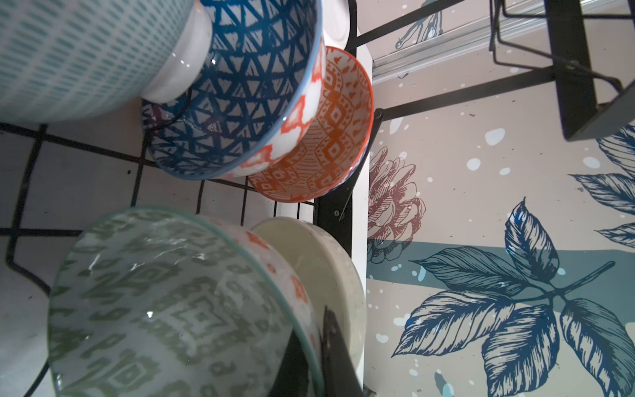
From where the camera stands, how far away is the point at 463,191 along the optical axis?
45.0cm

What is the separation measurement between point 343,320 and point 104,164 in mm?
152

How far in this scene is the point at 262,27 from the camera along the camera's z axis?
139 mm

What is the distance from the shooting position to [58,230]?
0.11 metres

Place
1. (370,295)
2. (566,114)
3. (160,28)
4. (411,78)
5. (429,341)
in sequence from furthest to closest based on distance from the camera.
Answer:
(411,78) → (370,295) → (429,341) → (566,114) → (160,28)

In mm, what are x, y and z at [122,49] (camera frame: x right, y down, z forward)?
(-55, -39, 63)

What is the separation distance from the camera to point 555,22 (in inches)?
6.53

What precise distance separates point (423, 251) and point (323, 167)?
40.3 cm

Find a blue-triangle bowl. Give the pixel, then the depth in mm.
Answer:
[247,86], 155 mm

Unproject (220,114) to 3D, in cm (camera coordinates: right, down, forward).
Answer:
(-6.7, -5.3, 15.6)

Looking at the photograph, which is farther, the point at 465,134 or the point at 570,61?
the point at 465,134

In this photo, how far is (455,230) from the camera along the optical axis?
0.45m

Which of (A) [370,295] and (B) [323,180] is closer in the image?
(B) [323,180]

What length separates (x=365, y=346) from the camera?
0.50 metres

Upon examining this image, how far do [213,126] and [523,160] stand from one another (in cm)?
51.3

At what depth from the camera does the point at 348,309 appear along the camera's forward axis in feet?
0.38

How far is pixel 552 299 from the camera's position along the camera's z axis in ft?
1.17

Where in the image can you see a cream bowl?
(319, 261)

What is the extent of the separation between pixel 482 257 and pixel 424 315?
154mm

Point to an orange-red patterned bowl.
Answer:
(330, 144)
